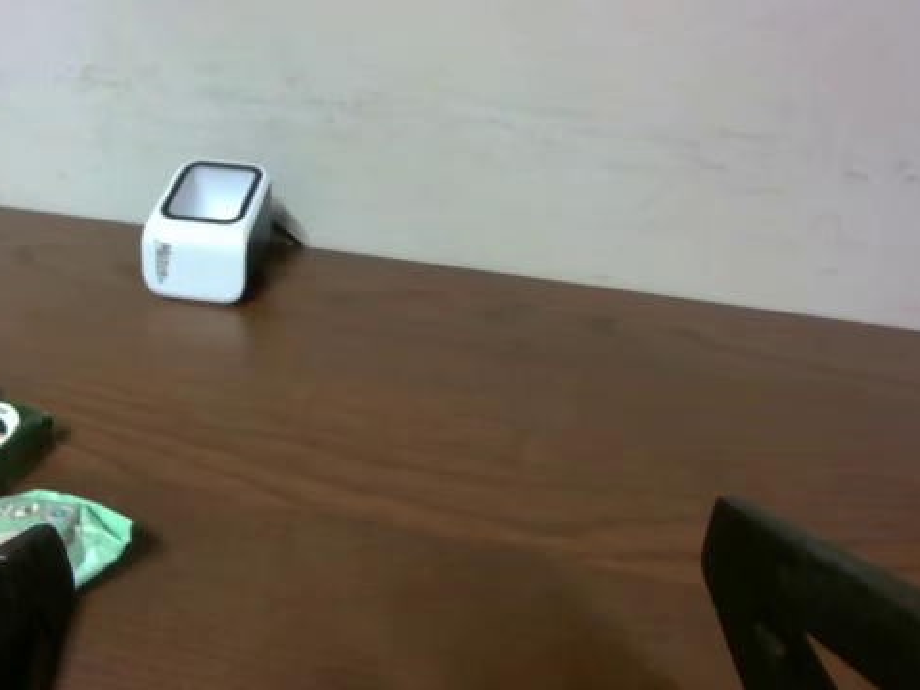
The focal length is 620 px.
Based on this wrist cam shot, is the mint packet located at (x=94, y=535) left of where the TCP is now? yep
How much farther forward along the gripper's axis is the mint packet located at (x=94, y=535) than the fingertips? Still 14.4 cm.
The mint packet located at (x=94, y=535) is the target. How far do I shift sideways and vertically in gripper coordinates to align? Go 12.5 cm left and 12.3 cm down.
